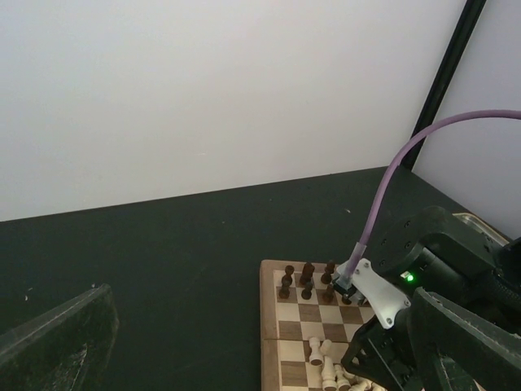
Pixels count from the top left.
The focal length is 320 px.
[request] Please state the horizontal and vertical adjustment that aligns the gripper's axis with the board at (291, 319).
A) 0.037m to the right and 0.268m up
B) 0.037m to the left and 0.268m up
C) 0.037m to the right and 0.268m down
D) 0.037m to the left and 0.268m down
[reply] C
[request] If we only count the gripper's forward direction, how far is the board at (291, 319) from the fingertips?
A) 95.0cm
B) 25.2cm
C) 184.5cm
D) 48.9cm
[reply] B
